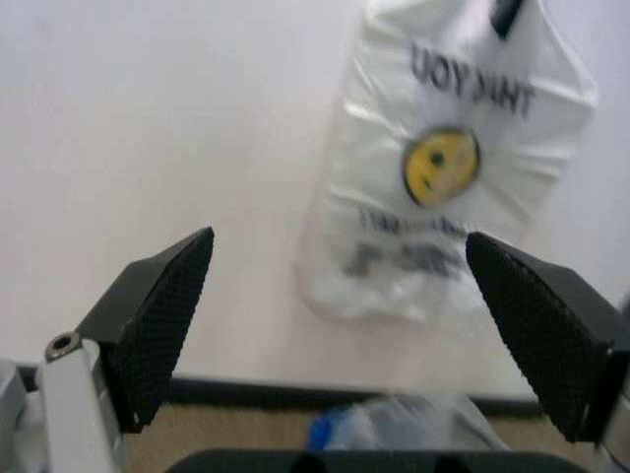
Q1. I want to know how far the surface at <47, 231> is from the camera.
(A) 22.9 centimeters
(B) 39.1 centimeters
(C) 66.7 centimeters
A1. B

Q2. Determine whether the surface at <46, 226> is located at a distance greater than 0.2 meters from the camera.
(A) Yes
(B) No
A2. A

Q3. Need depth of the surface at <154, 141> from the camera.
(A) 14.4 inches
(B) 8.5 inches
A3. A

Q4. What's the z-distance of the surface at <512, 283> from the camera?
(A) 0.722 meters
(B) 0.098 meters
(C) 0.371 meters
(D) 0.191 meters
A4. B

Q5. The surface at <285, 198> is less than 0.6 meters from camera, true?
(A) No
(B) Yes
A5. B

